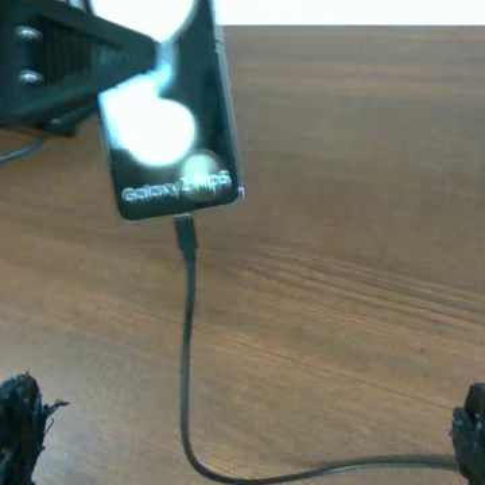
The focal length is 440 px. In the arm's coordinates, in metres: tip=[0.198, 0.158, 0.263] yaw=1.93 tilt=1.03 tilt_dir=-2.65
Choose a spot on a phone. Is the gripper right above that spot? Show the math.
Phone: at (167, 119)
Spot straight below the gripper: below the image
Error right in the image ≈ -0.057 m
Error up in the image ≈ 0.153 m
Image right, in the arm's axes = (cos(yaw), sin(yaw)) = (cos(1.93), sin(1.93)) = (-0.352, 0.936)
Image up, in the arm's axes = (-sin(yaw), cos(yaw)) = (-0.936, -0.352)
Move = error right × image right + error up × image up = -0.057 × (-0.352, 0.936) + 0.153 × (-0.936, -0.352) = (-0.123, -0.107) m
Target = tip + move = (0.198, 0.158) + (-0.123, -0.107) = (0.075, 0.051) m
Distance to move = √((-0.123)² + (-0.107)²) = 0.163 m
Lined up (within 0.02 m)? 0.163 ≥ 0.02, so no
